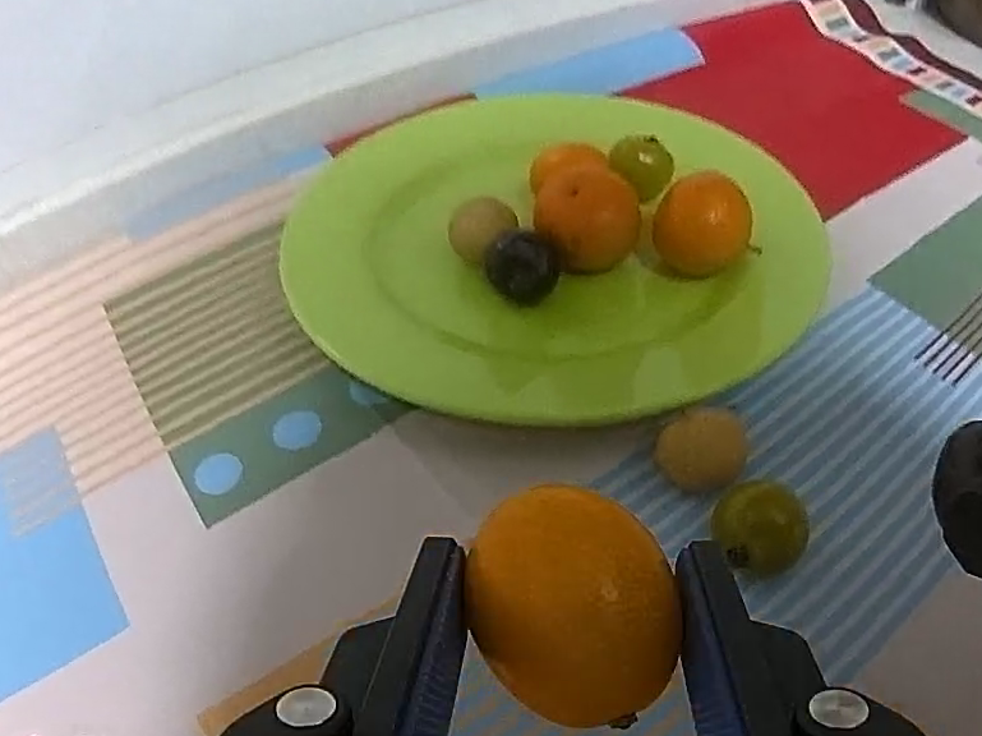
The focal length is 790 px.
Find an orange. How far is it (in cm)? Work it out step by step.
Position in the image: (568, 582)
Edges: (479, 648), (667, 562)
Size in pixels = sqrt((667 - 479)^2 + (648 - 562)^2) = 207 px
Actual size: about 3.0 cm
Distance = focal length * actual size / size in pixels = 790 * 3.0 / 207 = 11.4 cm
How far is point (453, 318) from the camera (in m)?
0.29
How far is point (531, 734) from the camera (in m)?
0.18
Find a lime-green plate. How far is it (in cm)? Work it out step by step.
Position in the image: (377, 288)
Edges: (280, 260), (830, 260)
Size in pixels = 830 - 280 = 550 px
Actual size: about 21.5 cm
Distance = focal length * actual size / size in pixels = 790 * 21.5 / 550 = 30.9 cm
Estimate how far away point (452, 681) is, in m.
0.10
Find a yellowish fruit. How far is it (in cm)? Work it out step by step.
Position in the image: (704, 450)
Edges: (654, 450), (747, 450)
Size in pixels = 747 - 654 = 93 px
Actual size: about 2.8 cm
Distance = focal length * actual size / size in pixels = 790 * 2.8 / 93 = 23.8 cm
